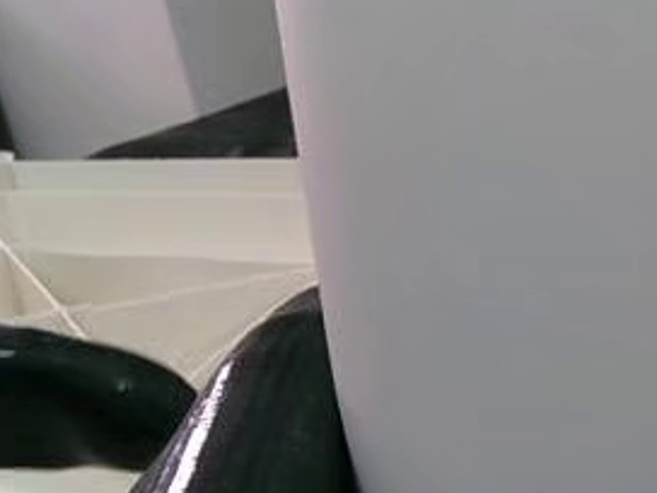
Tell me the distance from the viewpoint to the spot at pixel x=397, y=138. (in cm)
6.2
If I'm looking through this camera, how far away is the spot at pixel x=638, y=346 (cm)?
5.9
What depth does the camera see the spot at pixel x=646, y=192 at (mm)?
57
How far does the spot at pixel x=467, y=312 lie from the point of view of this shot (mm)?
61
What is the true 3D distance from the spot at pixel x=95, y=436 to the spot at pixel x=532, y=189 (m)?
0.125
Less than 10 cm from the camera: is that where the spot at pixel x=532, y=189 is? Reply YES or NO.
YES
